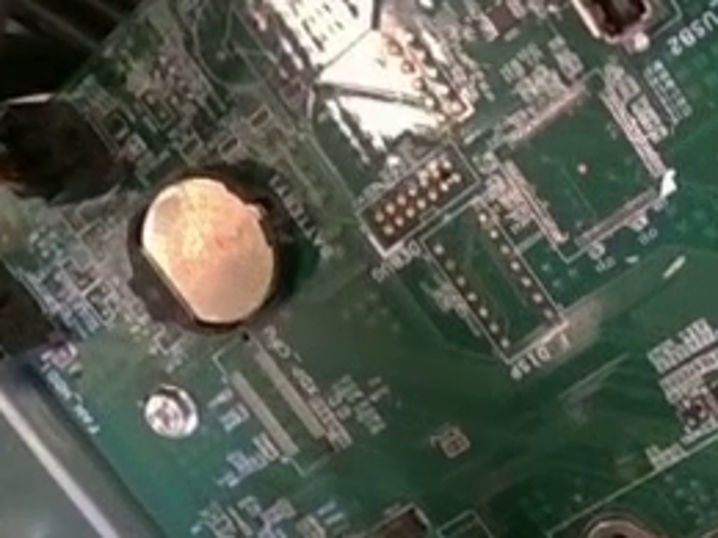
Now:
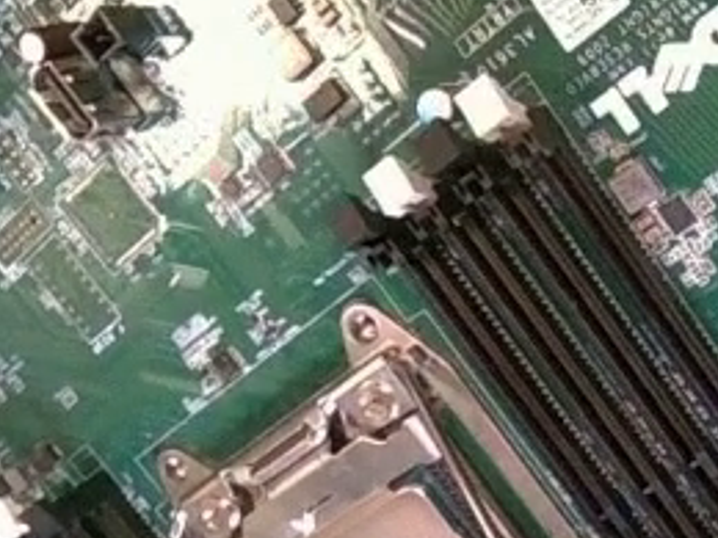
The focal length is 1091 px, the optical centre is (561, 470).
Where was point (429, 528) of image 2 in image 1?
out of view
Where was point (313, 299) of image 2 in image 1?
out of view
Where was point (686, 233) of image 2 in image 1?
out of view
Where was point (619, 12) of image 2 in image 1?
out of view
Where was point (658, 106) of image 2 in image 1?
out of view
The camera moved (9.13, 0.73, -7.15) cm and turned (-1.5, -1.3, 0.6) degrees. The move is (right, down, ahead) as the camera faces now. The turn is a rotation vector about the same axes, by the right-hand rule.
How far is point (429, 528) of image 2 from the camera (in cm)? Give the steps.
Match in image 1: out of view, so can't triangulate
Depth by eye ≈ 20.8 cm
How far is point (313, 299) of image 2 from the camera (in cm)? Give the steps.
Match in image 1: out of view, so can't triangulate
Depth by eye ≈ 20.3 cm
